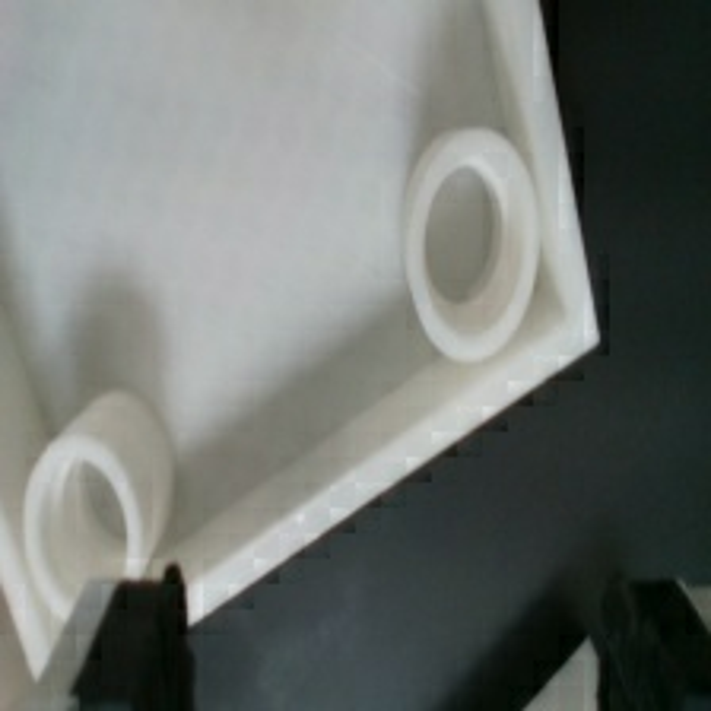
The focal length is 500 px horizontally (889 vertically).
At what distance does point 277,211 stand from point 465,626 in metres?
0.102

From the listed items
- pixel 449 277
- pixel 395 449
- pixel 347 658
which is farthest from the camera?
pixel 347 658

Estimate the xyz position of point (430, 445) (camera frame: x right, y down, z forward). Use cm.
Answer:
(1.9, 1.5, 13.6)

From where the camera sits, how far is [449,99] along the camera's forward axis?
150 mm

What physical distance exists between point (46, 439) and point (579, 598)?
17.9cm

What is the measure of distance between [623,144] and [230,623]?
15.6 cm

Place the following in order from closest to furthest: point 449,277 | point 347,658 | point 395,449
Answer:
point 395,449 → point 449,277 → point 347,658

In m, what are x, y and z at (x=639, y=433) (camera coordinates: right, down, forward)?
(0.092, 0.016, 0.167)

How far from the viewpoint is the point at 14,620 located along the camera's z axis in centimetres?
14.8

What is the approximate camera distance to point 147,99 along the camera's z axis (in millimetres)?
150

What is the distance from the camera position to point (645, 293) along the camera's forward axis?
0.526 ft

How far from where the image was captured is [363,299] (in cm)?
15.8

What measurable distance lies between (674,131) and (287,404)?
5.09 inches

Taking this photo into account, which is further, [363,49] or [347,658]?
[347,658]

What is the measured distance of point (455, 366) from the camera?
0.487 feet

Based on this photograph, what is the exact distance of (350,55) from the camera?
14.8 centimetres

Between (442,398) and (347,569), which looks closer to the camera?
(442,398)

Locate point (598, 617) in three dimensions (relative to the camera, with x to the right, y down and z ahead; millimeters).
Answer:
(83, 53, 176)

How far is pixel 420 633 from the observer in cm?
17.6

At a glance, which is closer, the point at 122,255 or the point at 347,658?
the point at 122,255

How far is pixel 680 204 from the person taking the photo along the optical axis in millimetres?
157

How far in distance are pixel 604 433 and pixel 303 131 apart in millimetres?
112

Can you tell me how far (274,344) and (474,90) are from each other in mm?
75
